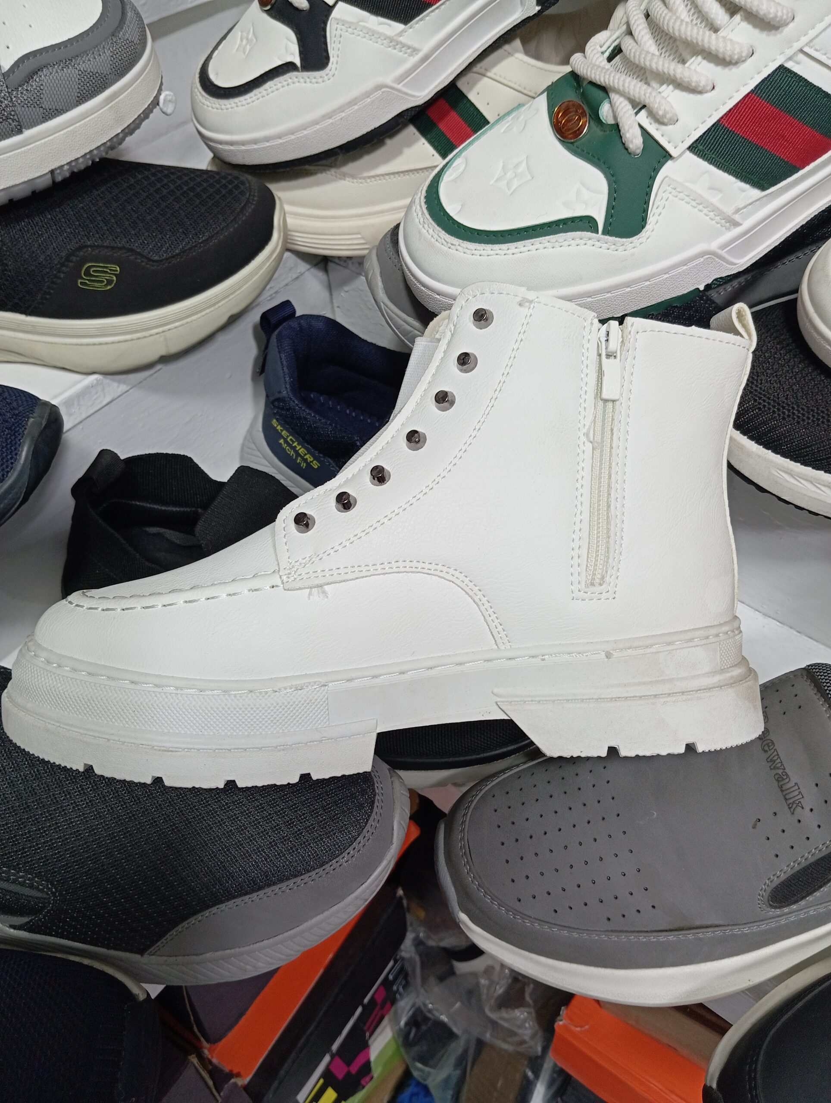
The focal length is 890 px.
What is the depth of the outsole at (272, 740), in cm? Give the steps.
Edge pixels: (4, 716), (758, 697)
Physical span ≈ 30.7 cm
Span in pixels = √((758 − 4)² + (716 − 697)²) = 754 px
Depth = focal length × physical span / span in pixels = 890 × 30.7 / 754 = 36.2 cm
